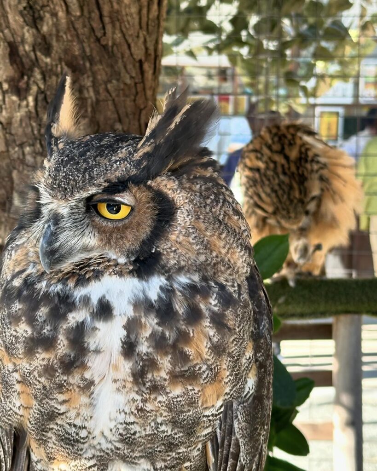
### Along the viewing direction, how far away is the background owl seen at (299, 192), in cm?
Depth: 125.0cm.

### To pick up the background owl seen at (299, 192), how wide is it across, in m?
It's about 0.260m across.

